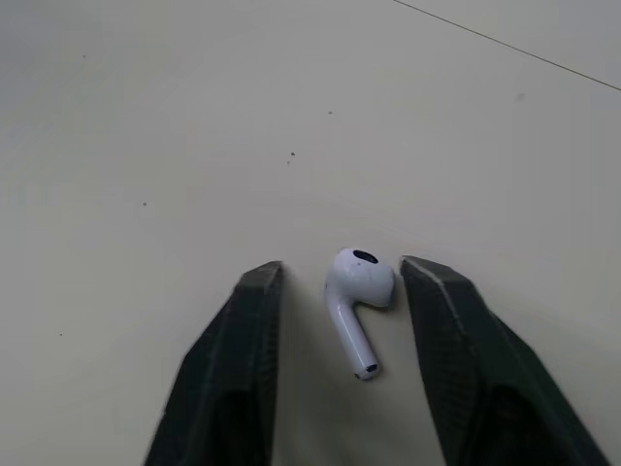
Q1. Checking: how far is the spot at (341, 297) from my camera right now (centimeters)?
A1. Looks like 9.5 centimeters.

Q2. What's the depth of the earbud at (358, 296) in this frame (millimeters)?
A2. Looks like 94 millimeters.

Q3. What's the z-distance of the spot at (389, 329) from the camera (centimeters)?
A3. It's 9.5 centimeters away.

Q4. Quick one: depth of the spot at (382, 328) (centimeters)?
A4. Estimated at 9.5 centimeters.

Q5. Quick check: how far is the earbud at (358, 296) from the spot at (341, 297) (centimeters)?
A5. roughly 0.4 centimeters

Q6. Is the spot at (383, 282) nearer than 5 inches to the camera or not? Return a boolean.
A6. True

